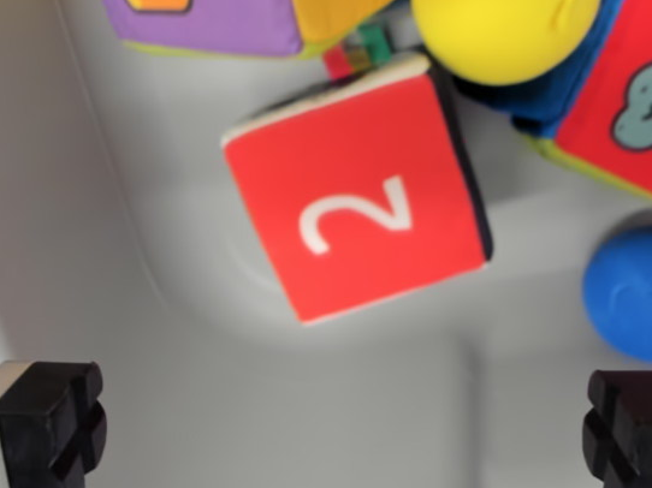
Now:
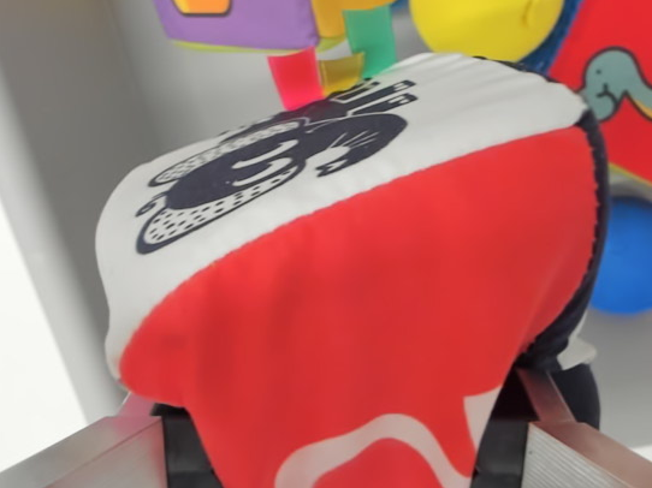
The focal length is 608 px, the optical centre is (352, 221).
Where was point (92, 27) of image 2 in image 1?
[34, 24]
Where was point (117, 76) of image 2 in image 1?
[66, 82]
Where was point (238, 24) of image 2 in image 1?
[202, 24]
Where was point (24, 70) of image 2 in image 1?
out of view
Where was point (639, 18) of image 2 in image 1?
out of view
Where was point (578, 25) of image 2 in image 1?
[617, 32]
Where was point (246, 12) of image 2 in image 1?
[210, 10]
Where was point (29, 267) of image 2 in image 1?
out of view
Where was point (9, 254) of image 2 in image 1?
out of view
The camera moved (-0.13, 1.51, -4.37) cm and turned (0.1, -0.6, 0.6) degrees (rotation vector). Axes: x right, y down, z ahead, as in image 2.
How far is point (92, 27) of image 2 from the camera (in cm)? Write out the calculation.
Match in image 1: (34, 24)
Lens distortion: small
Corrected for the turn = (34, 24) rotated by (-0.1, 0.6, -0.6) degrees = (40, 30)
Parallax in x = 40 − 92 = -52 px
Pixels from centre = 40 − 352 = -312 px
Depth = (focal length × move right − pixels from centre × move ahead) / parallax = (608 × (-0.13) − (-312) × (-4.37)) / (-52) = (-79.04 − 1363.44) / (-52) = -1442.48 / (-52) = 27.7 cm
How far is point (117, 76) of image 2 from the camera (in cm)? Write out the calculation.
Match in image 1: (66, 82)
Lens distortion: small
Corrected for the turn = (66, 82) rotated by (-0.1, 0.6, -0.6) degrees = (72, 87)
Parallax in x = 72 − 117 = -45 px
Pixels from centre = 72 − 352 = -280 px
Depth = (focal length × move right − pixels from centre × move ahead) / parallax = (608 × (-0.13) − (-280) × (-4.37)) / (-45) = (-79.04 − 1223.6) / (-45) = -1302.64 / (-45) = 28.9 cm
